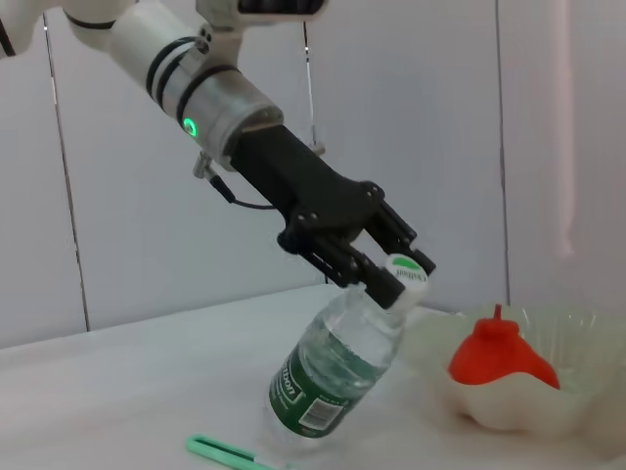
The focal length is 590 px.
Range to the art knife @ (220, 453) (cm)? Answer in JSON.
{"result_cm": 44.0}
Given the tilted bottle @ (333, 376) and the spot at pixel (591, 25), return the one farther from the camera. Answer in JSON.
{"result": "spot at pixel (591, 25)"}
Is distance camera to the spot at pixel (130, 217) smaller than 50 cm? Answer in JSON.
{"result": false}
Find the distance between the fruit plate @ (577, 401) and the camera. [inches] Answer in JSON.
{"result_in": 15.5}
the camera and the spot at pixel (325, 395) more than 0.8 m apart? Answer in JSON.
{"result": false}
